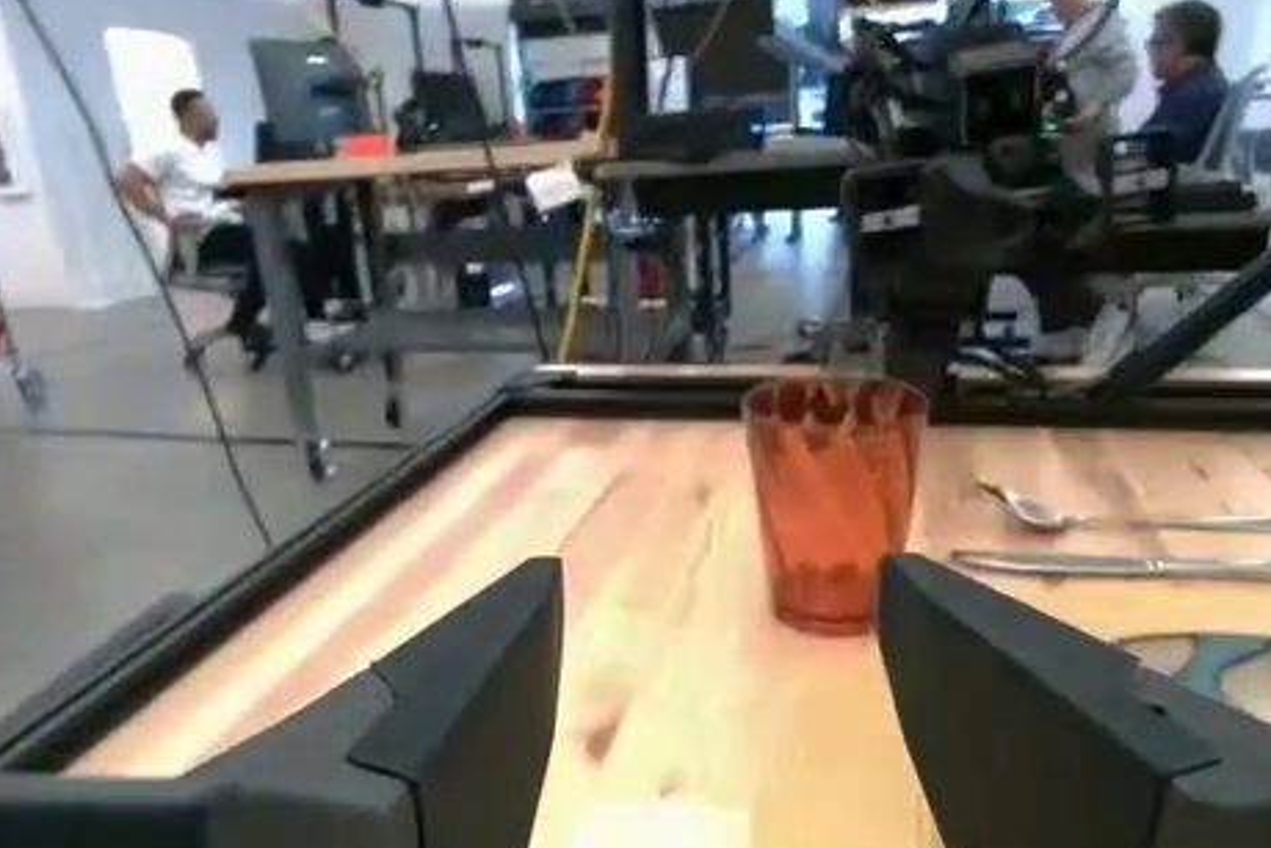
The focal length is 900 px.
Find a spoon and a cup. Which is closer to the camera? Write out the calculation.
Spoon: at (1029, 509), depth ≈ 56.3 cm
Cup: at (833, 545), depth ≈ 43.5 cm
Depths: 43.5 < 56.3
Closer: cup
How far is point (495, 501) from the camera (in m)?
0.638
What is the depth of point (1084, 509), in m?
0.565
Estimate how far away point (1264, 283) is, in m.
0.642
